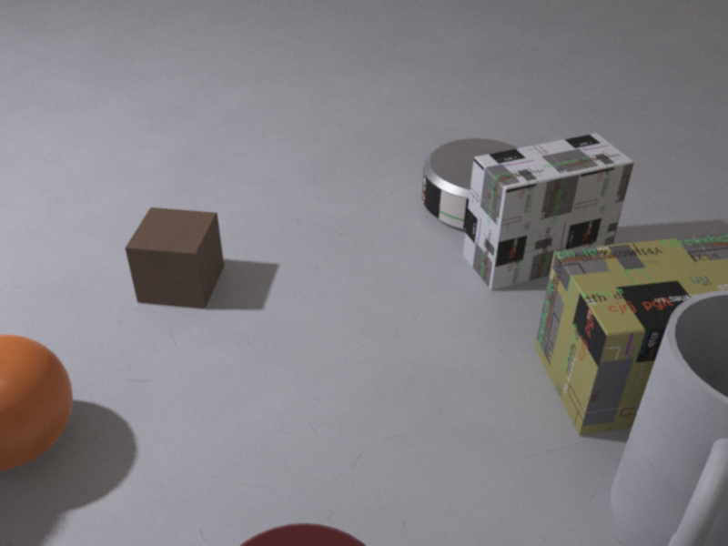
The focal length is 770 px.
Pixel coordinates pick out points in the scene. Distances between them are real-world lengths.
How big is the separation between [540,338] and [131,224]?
11.89 inches

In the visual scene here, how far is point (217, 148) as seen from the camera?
2.115ft

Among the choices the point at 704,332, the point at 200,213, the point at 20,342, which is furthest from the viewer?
the point at 200,213

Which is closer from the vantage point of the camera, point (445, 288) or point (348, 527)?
point (348, 527)

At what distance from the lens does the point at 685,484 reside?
1.023 feet

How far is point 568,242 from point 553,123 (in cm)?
22.2

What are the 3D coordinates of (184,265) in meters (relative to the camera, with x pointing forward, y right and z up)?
(0.463, -0.108, 0.005)

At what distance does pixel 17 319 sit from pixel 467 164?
32.1cm

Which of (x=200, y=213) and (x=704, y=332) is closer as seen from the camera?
(x=704, y=332)

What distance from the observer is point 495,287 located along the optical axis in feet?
1.640

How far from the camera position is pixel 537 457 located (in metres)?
0.395

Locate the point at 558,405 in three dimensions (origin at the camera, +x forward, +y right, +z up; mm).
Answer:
(423, 107, -73)

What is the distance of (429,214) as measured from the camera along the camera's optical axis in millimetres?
570

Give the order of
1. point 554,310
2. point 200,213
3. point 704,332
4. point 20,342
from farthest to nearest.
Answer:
point 200,213 > point 554,310 > point 20,342 > point 704,332

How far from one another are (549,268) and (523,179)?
0.253ft

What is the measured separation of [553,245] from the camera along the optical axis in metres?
0.497

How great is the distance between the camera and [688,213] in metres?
0.575

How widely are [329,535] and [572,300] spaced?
207 mm

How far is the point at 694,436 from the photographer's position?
298mm

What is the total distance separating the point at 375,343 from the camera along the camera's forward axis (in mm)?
461

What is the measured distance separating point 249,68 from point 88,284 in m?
0.351

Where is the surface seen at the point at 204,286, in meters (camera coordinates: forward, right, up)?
(0.477, -0.099, -0.008)

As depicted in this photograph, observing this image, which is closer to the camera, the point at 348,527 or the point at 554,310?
the point at 348,527
